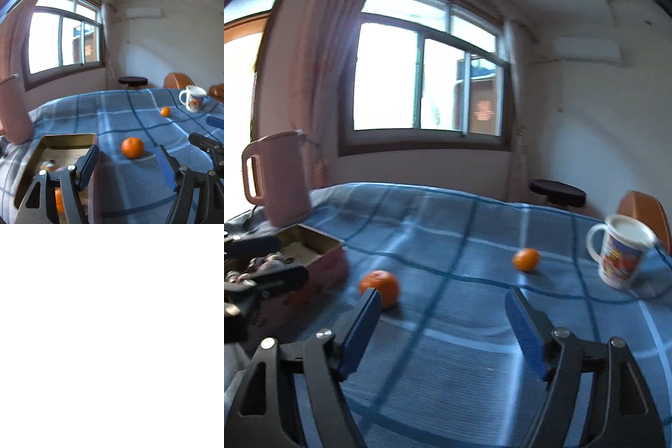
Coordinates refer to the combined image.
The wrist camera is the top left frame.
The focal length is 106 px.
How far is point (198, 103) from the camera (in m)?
0.370
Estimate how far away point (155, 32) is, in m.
1.753
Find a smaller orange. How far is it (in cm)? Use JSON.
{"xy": [165, 111], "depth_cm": 35.7}
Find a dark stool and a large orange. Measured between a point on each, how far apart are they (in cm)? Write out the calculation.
Dark stool: at (133, 81), depth ≈ 200.5 cm
Large orange: at (132, 148), depth ≈ 20.5 cm
Offset in the image plane ≈ 81.0 cm
Depth offset = 200.5 − 20.5 = 180.0 cm
Total distance = √(offset in the image plane² + depth offset²) = √(81.0² + 180.0²) = 197.4 cm
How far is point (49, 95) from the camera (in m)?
0.996
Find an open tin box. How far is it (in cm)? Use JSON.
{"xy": [65, 138], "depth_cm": 21.3}
